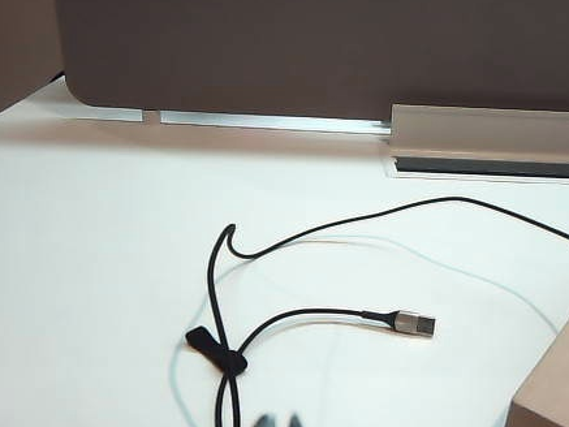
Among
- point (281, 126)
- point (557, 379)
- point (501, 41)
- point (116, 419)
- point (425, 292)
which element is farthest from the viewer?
point (281, 126)

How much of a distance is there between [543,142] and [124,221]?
0.523 meters

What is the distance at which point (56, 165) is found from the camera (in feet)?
2.232

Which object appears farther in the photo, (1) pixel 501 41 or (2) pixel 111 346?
(1) pixel 501 41

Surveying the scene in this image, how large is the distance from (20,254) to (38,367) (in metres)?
0.153

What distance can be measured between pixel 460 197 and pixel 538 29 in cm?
26.4

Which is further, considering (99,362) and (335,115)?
(335,115)

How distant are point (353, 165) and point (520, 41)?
270mm

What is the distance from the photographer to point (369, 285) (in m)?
0.461

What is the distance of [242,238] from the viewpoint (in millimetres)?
530

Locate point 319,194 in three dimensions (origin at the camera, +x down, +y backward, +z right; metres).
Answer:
(-0.020, -0.622, 0.037)

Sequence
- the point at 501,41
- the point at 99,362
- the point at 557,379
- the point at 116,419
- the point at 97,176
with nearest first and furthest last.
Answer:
the point at 557,379 → the point at 116,419 → the point at 99,362 → the point at 97,176 → the point at 501,41

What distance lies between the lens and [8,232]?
0.540m

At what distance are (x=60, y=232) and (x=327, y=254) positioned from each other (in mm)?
235

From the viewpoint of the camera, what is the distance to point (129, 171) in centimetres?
67.1

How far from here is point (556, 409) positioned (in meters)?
0.250

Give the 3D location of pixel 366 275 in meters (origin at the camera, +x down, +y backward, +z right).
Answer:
(0.050, -0.475, 0.066)

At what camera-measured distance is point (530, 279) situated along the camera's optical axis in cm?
47.1

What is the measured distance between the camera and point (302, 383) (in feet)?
1.189

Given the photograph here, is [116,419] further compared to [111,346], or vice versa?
[111,346]

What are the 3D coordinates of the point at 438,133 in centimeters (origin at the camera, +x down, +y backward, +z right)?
(-10.4, -74.8, 19.8)

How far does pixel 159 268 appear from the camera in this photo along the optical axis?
485 mm

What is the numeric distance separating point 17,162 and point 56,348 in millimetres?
361
